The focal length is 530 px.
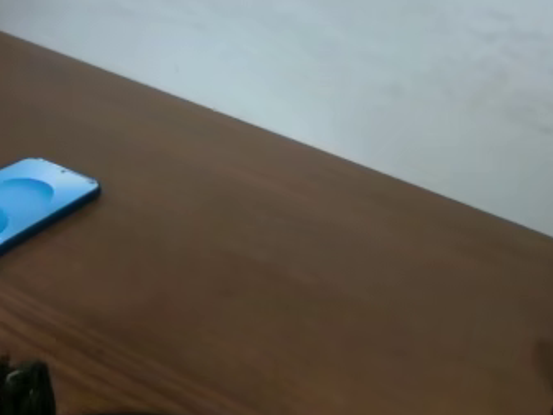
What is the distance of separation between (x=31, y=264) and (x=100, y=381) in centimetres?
11.1

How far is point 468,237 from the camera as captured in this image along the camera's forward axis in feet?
1.765

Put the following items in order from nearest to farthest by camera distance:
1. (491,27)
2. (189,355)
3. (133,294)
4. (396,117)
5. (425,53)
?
1. (189,355)
2. (133,294)
3. (491,27)
4. (425,53)
5. (396,117)

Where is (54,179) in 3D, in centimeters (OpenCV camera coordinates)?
(-17.9, -2.3, 44.5)

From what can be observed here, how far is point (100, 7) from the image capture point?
0.676 metres

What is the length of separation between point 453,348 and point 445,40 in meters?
0.321

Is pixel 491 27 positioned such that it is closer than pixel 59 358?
No

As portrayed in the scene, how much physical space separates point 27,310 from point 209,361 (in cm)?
11.3

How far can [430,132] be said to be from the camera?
585 mm

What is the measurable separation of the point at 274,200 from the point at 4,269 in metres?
0.239

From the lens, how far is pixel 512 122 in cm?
54.7

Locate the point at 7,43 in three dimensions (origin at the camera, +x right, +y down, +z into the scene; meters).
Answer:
(-0.350, -0.215, 0.714)

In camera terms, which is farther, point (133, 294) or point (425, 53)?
point (425, 53)

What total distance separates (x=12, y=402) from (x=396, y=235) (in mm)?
451

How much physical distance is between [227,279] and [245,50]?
0.331 metres

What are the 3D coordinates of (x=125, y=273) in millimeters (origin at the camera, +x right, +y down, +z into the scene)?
(-104, 45, 379)

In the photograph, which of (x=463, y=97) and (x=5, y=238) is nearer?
(x=5, y=238)

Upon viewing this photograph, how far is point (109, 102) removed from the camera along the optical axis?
0.622 m

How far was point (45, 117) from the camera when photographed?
0.553m

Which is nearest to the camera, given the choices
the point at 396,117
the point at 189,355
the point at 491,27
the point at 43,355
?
the point at 43,355

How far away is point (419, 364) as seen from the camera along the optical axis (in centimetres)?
36.3

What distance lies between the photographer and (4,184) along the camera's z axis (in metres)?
0.424

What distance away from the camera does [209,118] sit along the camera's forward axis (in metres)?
0.647
